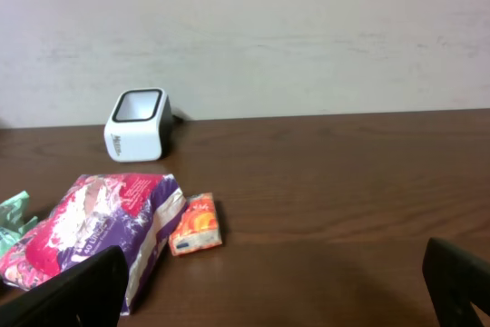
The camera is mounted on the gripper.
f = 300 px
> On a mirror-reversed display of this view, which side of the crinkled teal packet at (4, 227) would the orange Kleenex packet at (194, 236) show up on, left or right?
Left
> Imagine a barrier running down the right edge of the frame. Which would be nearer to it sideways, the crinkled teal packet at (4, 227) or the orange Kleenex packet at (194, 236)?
The orange Kleenex packet
